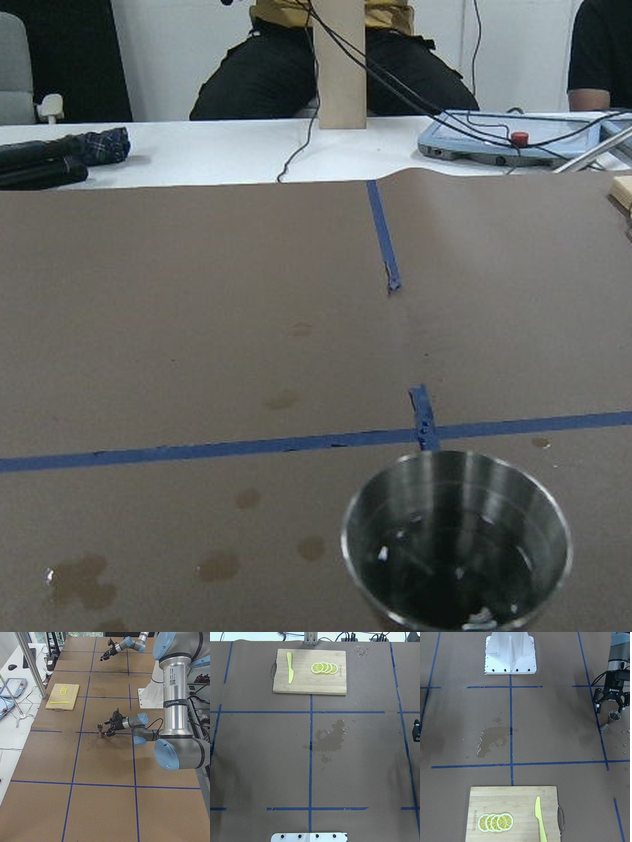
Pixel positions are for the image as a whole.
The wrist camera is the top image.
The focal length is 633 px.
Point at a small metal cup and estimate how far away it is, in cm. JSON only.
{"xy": [453, 552], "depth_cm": 16.2}
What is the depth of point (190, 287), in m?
0.467
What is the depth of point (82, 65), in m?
2.136
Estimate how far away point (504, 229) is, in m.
0.561
